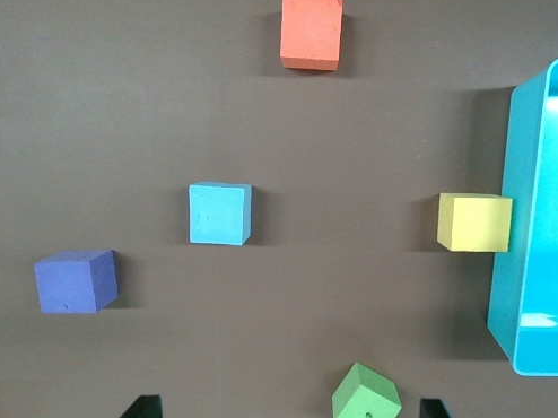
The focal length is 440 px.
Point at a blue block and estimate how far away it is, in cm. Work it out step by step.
Pixel: (219, 205)
Edges: (218, 243), (220, 183)
Size in the image = √((220 - 218)² + (243 - 183)²) = 60 px
Real size ≈ 6.5 cm
Depth = focal length × real size / size in the image = 440 × 6.5 / 60 = 47.7 cm
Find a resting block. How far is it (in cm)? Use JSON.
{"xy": [367, 402], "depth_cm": 52.1}
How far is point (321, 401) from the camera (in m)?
0.591
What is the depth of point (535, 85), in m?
0.439
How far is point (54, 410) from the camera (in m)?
0.589
